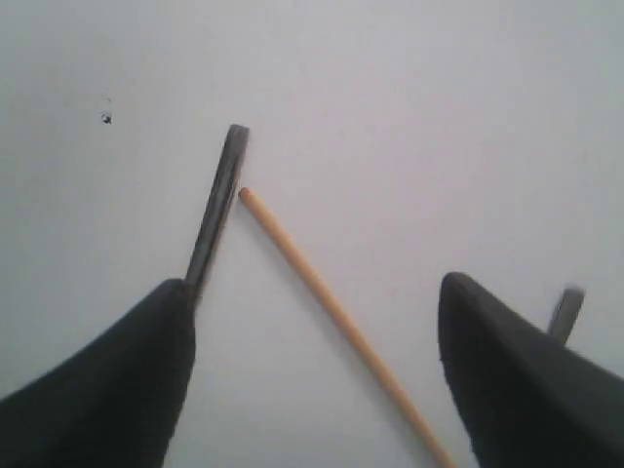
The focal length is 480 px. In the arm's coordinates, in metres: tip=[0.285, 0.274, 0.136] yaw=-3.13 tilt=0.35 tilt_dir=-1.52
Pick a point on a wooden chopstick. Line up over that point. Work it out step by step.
Wooden chopstick: at (331, 303)
Where the gripper would land: (308, 271)
Offset right in the picture: about 0.013 m
Offset up in the picture: about -0.016 m
Picture right, in the arm's axes = (cos(yaw), sin(yaw)) = (cos(-3.13), sin(-3.13)) = (-1.000, -0.012)
Picture up, in the arm's axes = (-sin(yaw), cos(yaw)) = (0.012, -1.000)
Move = offset right * picture right + offset up * picture up = 0.013 * (-1.000, -0.012) + (-0.016) * (0.012, -1.000) = (-0.013, 0.016) m
New position = tip + move = (0.285, 0.274) + (-0.013, 0.016) = (0.272, 0.290) m
Distance to move = sqrt((-0.013)^2 + 0.016^2) = 0.021 m
Lined up before moving (within 0.02 m)? 0.021 >= 0.02, so no
